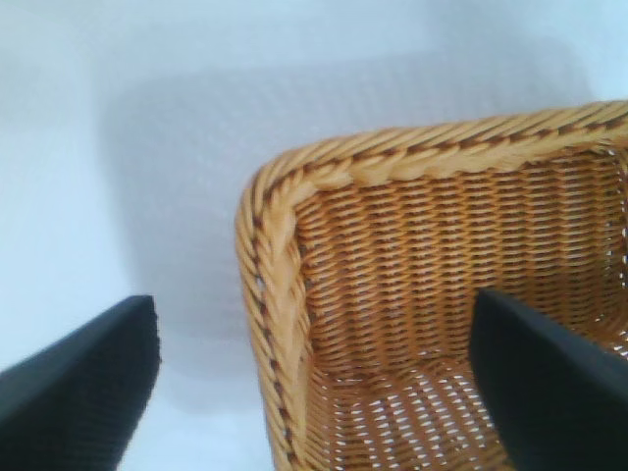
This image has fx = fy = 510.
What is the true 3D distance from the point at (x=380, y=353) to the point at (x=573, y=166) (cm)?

15.7 centimetres

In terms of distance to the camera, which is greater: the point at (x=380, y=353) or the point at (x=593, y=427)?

The point at (x=380, y=353)

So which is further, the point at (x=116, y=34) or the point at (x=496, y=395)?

The point at (x=116, y=34)

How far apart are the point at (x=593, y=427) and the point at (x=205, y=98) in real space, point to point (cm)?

25.5 centimetres

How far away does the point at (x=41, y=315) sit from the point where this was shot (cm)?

28.5 centimetres

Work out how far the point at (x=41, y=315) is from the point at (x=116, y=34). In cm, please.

16.0 centimetres

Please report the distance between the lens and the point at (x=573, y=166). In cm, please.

29.5 centimetres

